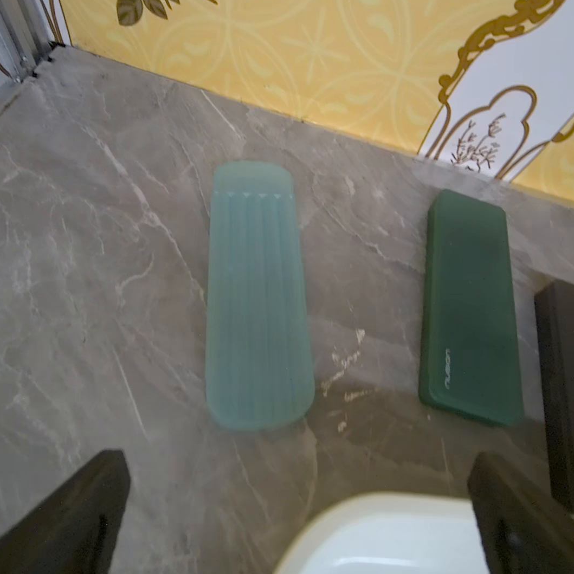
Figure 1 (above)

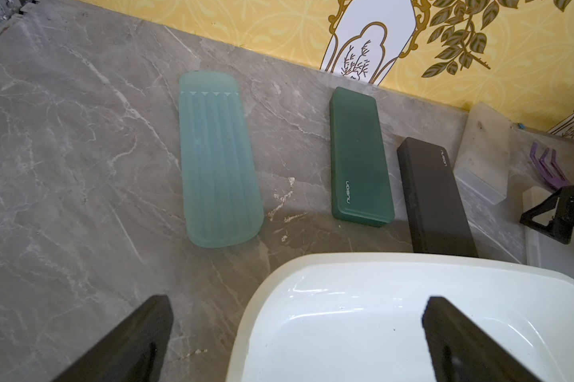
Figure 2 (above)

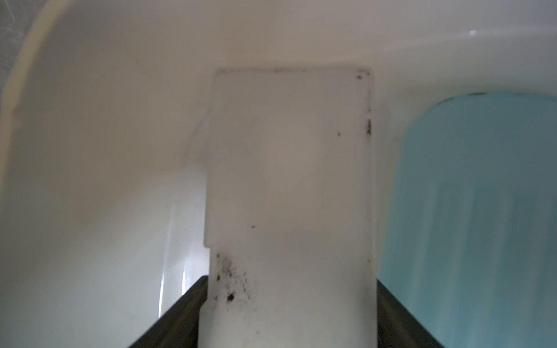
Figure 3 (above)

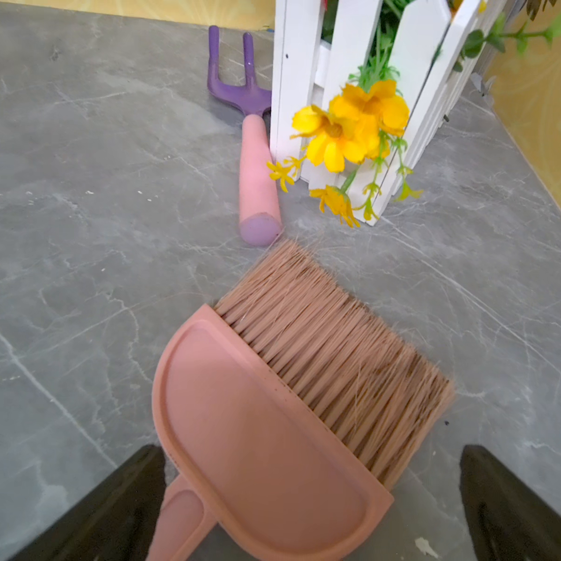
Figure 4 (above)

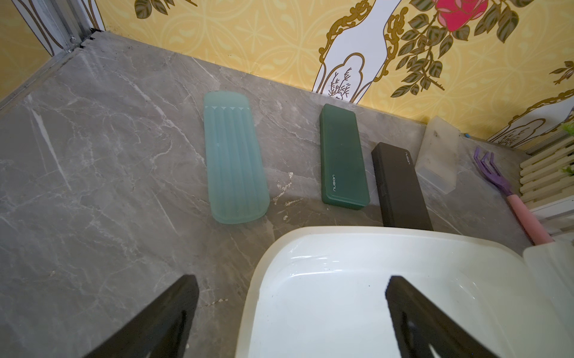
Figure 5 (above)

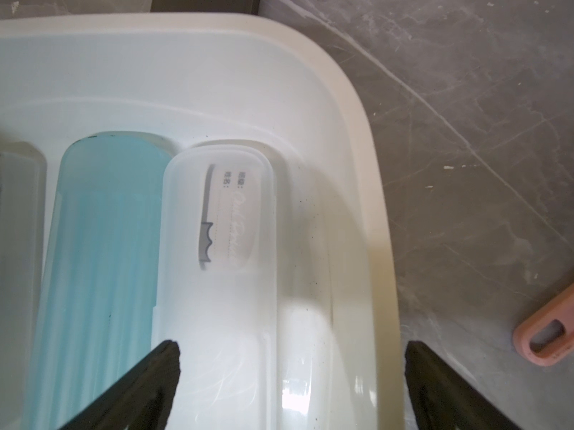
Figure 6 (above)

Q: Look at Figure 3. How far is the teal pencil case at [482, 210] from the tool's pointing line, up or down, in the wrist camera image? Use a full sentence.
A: The vertical component of the teal pencil case at [482, 210]'s offset from the gripper axis, in the wrist image, is 1.5in up.
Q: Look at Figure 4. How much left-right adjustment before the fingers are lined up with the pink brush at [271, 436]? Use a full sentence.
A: The lateral shift required before the jaws line up with the pink brush at [271, 436] is 0.6in to the left.
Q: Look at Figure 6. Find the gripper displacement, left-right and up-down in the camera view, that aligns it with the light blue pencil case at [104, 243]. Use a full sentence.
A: The end effector points straight at the light blue pencil case at [104, 243] after shifting 4.7in to the left and 0.1in up.
